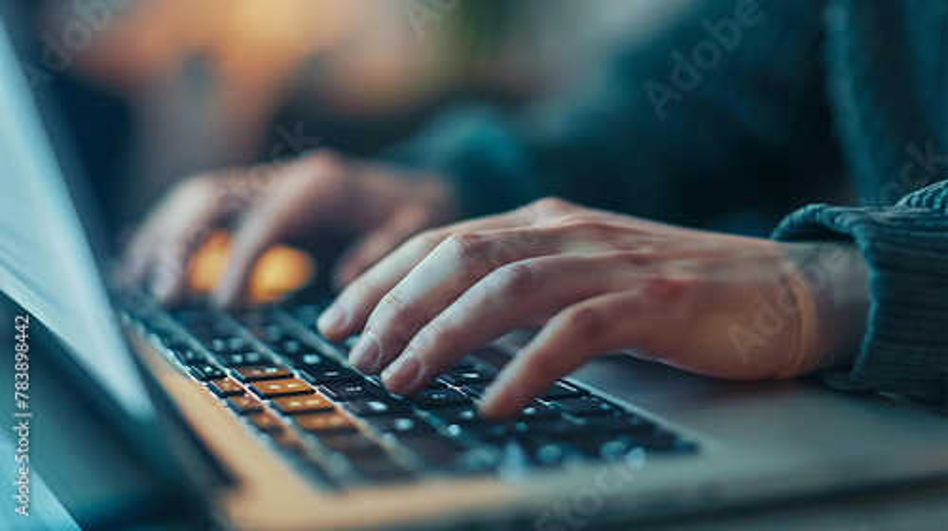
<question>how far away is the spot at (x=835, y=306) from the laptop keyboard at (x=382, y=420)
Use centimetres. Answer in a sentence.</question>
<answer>Measured in 3D, the distance from the laptop keyboard at (x=382, y=420) to the spot at (x=835, y=306) is 18.3 cm.</answer>
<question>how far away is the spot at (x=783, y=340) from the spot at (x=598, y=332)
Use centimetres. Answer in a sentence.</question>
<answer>Measured in 3D, the distance from the spot at (x=598, y=332) to the spot at (x=783, y=340) is 7.2 cm.</answer>
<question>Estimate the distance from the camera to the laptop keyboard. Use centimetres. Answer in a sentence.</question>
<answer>The estimated depth of the laptop keyboard from the camera is 44.0 cm.</answer>
